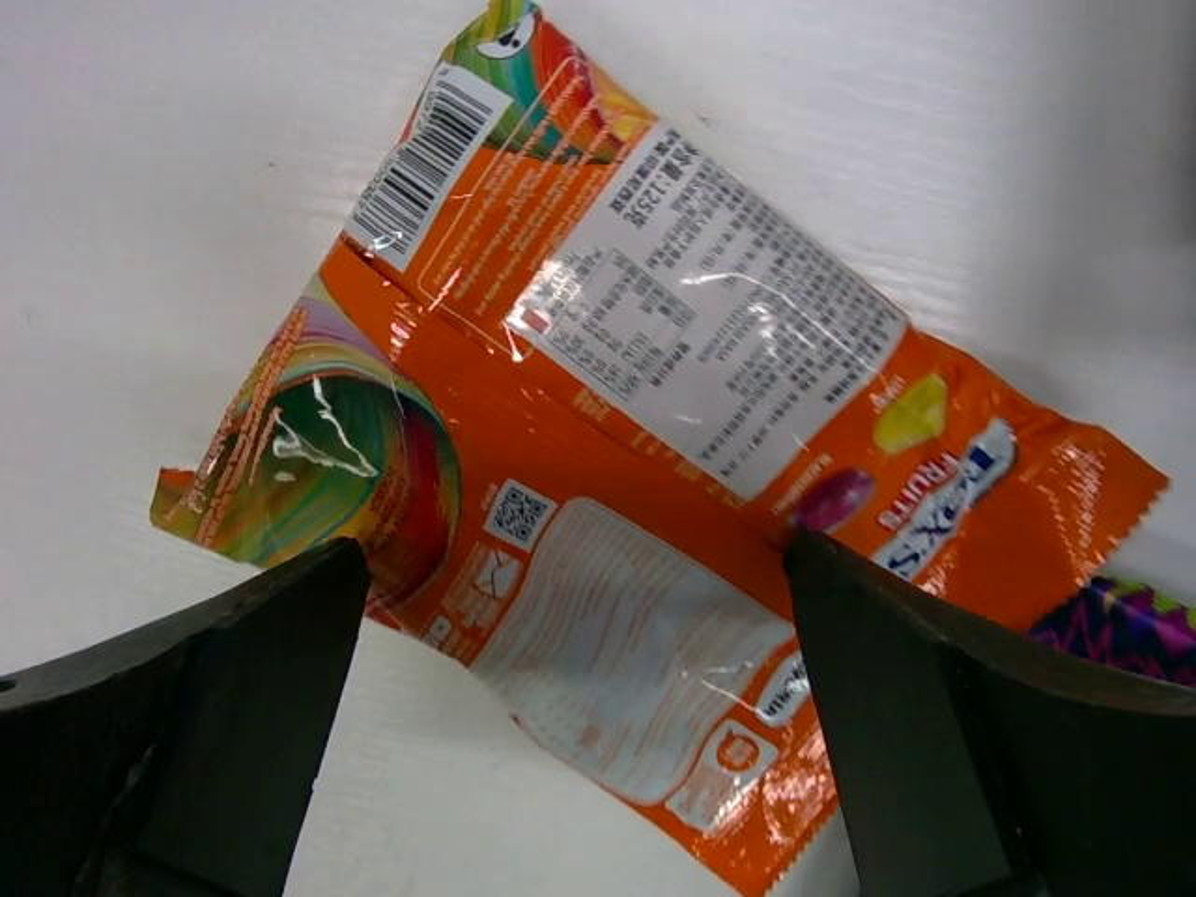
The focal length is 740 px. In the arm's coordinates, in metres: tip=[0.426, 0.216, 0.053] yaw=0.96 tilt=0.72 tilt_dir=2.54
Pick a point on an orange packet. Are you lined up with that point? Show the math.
Orange packet: pixel (626, 421)
Where the gripper would land, going straight down: (575, 549)
Offset right in the picture ≈ 0.010 m
Offset up in the picture ≈ 0.027 m
Picture right, in the arm's axes = (cos(yaw), sin(yaw)) = (cos(0.96), sin(0.96)) = (0.574, 0.819)
Picture up, in the arm's axes = (-sin(yaw), cos(yaw)) = (-0.819, 0.574)
Move = offset right * picture right + offset up * picture up = 0.010 * (0.574, 0.819) + 0.027 * (-0.819, 0.574) = (-0.016, 0.024) m
Target = tip + move = (0.426, 0.216) + (-0.016, 0.024) = (0.410, 0.240) m
Distance to move = sqrt((-0.016)^2 + 0.024^2) = 0.029 m
Lined up (within 0.02 m)? 0.029 >= 0.02, so no
